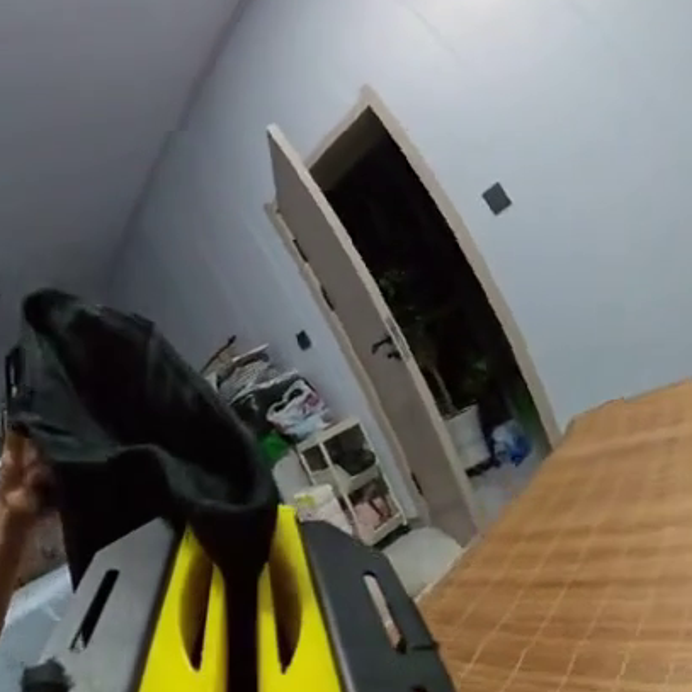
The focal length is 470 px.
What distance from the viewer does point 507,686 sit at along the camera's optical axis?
68.1cm

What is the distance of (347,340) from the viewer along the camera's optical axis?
4165 mm

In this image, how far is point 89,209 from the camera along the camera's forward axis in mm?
5218

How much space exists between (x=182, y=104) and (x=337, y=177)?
5.887 feet

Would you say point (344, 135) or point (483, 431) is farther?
point (483, 431)

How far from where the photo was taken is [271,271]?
455.1cm

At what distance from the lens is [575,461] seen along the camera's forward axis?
1.65 metres

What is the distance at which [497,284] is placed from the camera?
321.2cm

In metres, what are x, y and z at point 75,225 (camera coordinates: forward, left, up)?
(5.305, 3.146, 1.693)

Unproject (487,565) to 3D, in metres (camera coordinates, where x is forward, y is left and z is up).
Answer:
(1.183, -0.408, -0.562)

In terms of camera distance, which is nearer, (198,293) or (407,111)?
(407,111)

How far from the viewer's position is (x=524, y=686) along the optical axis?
2.179 feet

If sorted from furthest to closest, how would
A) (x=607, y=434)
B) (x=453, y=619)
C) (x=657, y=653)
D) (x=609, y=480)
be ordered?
(x=607, y=434) → (x=609, y=480) → (x=453, y=619) → (x=657, y=653)

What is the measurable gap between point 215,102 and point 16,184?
6.840 feet

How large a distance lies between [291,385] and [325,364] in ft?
1.19

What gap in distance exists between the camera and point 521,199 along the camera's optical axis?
9.696 ft

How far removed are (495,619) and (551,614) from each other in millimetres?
132

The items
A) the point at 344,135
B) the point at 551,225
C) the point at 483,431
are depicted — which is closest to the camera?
the point at 551,225

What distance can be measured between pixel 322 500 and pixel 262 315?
1.99 meters

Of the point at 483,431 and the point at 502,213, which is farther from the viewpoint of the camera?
the point at 483,431

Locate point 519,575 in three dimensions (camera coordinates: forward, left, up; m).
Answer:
(1.062, -0.457, -0.529)

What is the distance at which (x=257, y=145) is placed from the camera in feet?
13.71

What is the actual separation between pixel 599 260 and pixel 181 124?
411.0 centimetres
